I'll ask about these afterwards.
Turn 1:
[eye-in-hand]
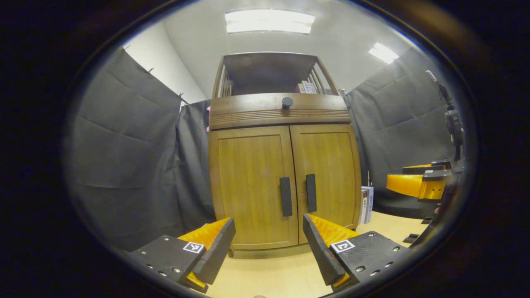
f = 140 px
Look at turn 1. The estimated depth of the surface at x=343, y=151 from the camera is 42.4 cm.
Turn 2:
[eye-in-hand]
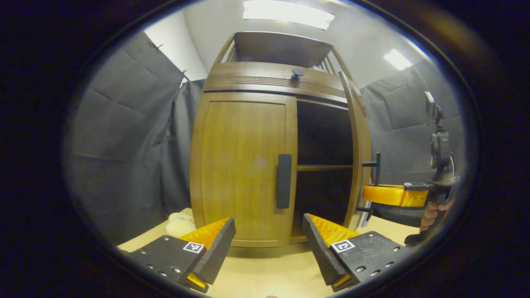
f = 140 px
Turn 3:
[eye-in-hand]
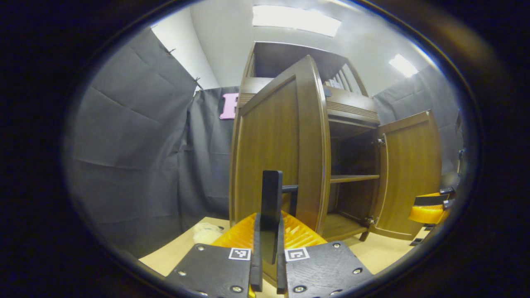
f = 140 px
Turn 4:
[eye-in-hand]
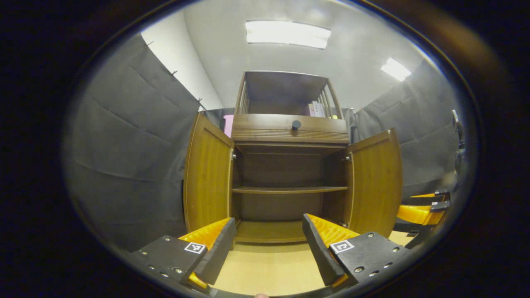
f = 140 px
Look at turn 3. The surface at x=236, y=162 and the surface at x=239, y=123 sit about 5.0 cm from each other.
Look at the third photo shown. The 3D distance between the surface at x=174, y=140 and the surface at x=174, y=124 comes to 2.7 cm.
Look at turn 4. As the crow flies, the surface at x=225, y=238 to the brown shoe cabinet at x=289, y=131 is 18.5 cm.
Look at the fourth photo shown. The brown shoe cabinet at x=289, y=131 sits 20.7 cm from the camera.
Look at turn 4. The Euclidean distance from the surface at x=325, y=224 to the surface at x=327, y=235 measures 1.8 cm.
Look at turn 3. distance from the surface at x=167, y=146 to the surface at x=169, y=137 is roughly 1.6 cm
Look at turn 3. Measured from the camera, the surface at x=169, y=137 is 15.6 cm away.
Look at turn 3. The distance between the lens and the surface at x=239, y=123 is 15.2 cm.
